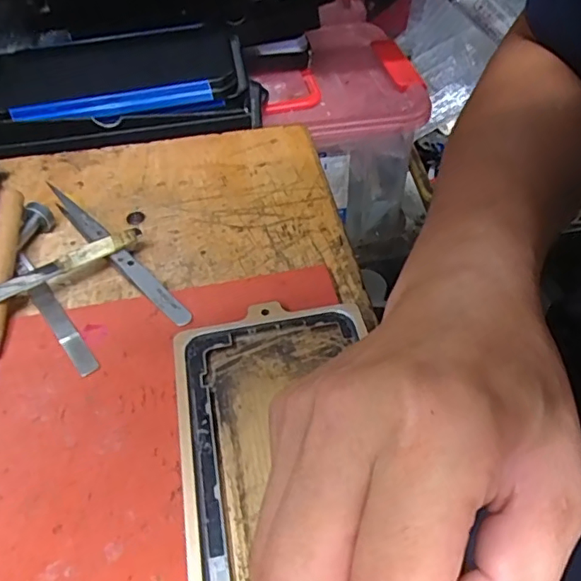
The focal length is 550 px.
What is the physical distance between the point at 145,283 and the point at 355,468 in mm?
167

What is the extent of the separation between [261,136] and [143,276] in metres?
0.149

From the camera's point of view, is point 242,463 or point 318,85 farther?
point 318,85

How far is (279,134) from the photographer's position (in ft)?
1.233

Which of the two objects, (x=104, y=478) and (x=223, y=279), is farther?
(x=223, y=279)

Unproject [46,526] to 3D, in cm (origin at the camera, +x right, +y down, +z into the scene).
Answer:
(-8.8, 8.5, 19.8)

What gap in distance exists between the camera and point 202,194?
1.101 feet

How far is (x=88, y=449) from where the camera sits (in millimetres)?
218

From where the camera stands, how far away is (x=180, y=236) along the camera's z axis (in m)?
0.310

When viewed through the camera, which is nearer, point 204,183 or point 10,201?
point 10,201

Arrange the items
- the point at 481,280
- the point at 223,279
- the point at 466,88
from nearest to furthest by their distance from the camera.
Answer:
the point at 481,280 < the point at 223,279 < the point at 466,88

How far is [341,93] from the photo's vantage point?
1.593 feet

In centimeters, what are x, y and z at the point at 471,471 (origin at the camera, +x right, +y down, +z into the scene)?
(4.2, 4.2, 12.8)

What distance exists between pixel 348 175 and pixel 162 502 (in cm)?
34.7

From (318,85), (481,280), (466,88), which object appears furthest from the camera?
(466,88)

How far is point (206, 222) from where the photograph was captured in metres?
0.317

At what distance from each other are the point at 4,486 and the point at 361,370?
148 millimetres

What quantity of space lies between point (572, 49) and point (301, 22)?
0.230m

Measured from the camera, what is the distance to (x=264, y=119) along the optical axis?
461 mm

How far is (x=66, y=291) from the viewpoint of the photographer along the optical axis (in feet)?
0.935

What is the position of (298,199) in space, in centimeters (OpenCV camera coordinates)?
(0.5, -5.5, 32.9)

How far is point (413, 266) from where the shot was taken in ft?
0.750

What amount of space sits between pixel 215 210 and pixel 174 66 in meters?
0.195
